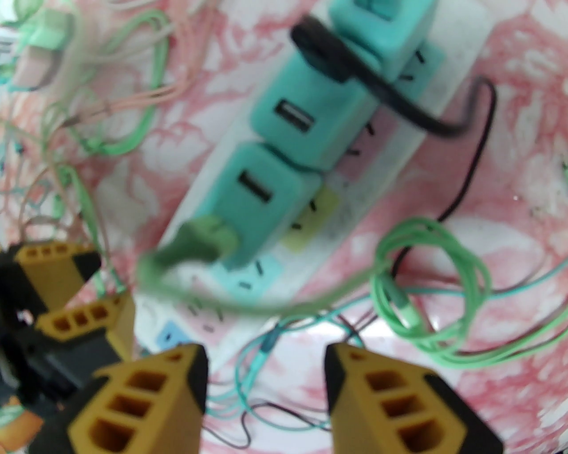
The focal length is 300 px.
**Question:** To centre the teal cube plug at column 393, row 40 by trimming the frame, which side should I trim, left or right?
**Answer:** Left

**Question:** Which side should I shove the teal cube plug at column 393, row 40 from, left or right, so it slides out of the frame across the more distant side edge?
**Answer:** Right

